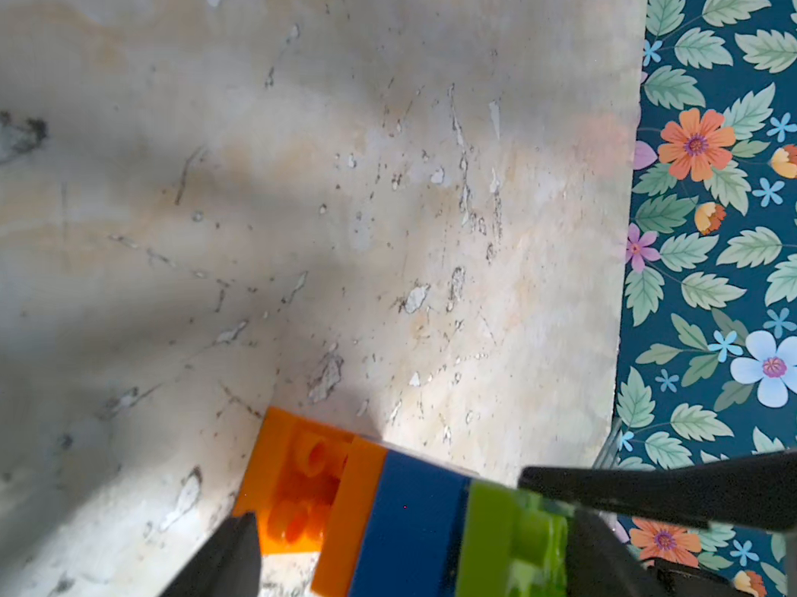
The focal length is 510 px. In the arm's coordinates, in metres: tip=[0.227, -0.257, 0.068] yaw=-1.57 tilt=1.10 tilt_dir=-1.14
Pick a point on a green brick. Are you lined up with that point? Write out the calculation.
Green brick: at (505, 589)
Going straight down, the gripper lands at: (216, 465)
Gap right in the image ≈ 0.006 m
Gap up in the image ≈ -0.008 m
Image right, in the arm's axes = (cos(yaw), sin(yaw)) = (cos(-1.57), sin(-1.57)) = (0.001, -1.000)
Image up, in the arm's axes = (-sin(yaw), cos(yaw)) = (1.000, 0.001)
Move = gap right × image right + gap up × image up = 0.006 × (0.001, -1.000) + (-0.008) × (1.000, 0.001) = (-0.008, -0.006) m
Target = tip + move = (0.227, -0.257) + (-0.008, -0.006) = (0.219, -0.263) m
Length of the move = √((-0.008)² + (-0.006)²) = 0.010 m
Lined up (within 0.02 m)? 0.010 < 0.02, so yes
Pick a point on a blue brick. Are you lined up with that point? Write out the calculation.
Blue brick: at (402, 551)
Going straight down, the gripper lands at: (216, 465)
Gap right in the image ≈ 0.005 m
Gap up in the image ≈ -0.007 m
Image right, in the arm's axes = (cos(yaw), sin(yaw)) = (cos(-1.57), sin(-1.57)) = (0.001, -1.000)
Image up, in the arm's axes = (-sin(yaw), cos(yaw)) = (1.000, 0.001)
Move = gap right × image right + gap up × image up = 0.005 × (0.001, -1.000) + (-0.007) × (1.000, 0.001) = (-0.007, -0.005) m
Target = tip + move = (0.227, -0.257) + (-0.007, -0.005) = (0.220, -0.262) m
Length of the move = √((-0.007)² + (-0.005)²) = 0.009 m
Lined up (within 0.02 m)? 0.009 < 0.02, so yes
